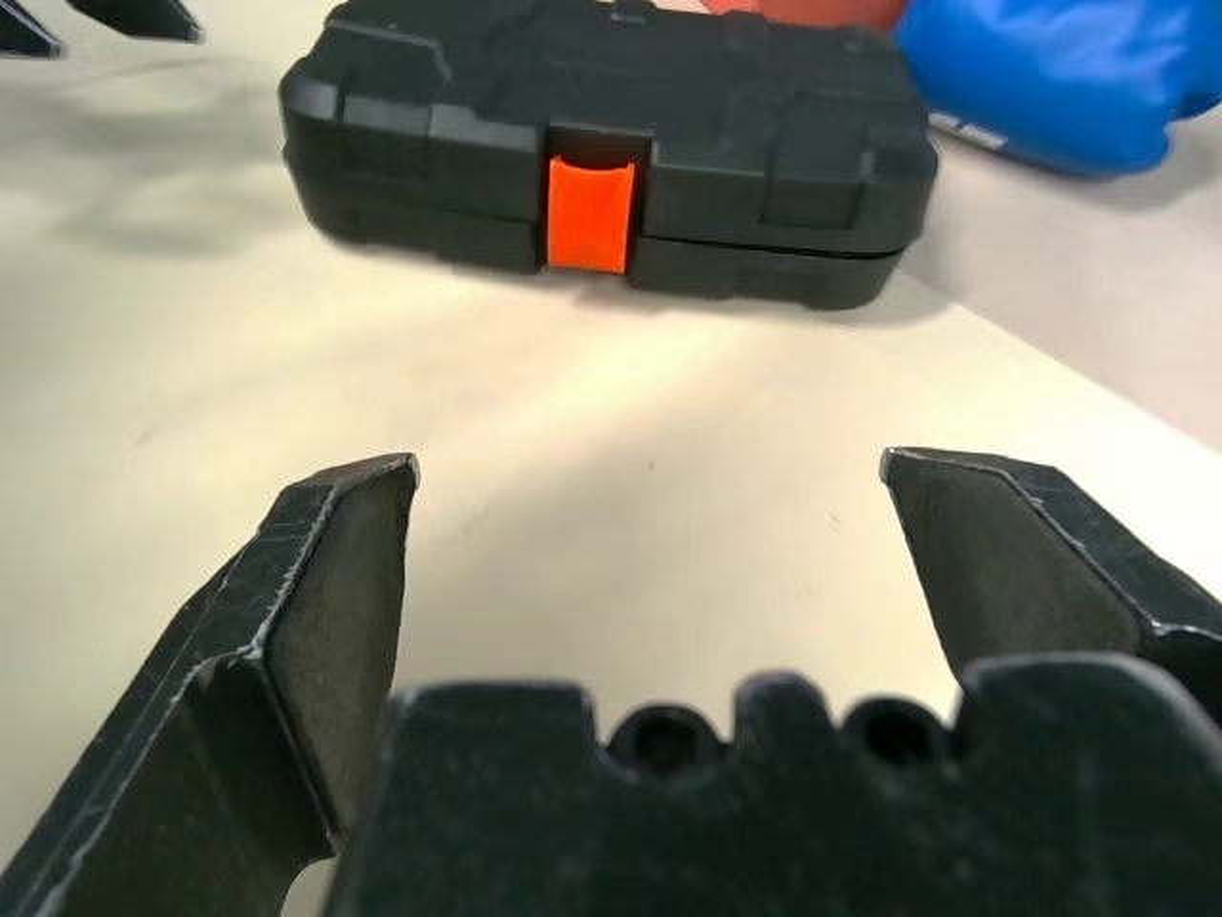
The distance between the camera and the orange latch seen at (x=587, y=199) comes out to 23 cm.
